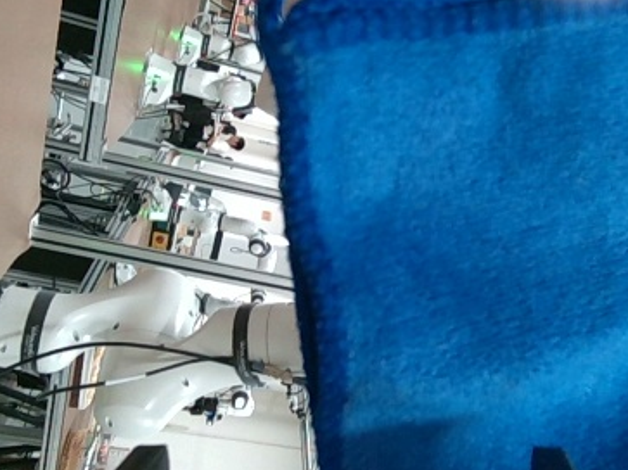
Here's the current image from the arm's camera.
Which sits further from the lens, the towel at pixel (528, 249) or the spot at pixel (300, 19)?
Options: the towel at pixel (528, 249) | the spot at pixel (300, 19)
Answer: the towel at pixel (528, 249)
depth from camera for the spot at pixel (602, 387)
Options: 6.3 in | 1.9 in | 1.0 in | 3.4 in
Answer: 6.3 in
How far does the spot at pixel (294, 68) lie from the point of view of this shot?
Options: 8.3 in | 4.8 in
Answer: 4.8 in
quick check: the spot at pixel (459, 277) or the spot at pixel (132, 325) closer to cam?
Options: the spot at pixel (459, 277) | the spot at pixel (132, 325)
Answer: the spot at pixel (459, 277)
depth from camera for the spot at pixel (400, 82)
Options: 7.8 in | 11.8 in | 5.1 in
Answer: 5.1 in
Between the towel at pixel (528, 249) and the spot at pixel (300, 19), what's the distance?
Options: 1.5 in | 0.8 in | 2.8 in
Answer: 2.8 in
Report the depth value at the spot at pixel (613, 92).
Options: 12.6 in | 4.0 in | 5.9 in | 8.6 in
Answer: 5.9 in
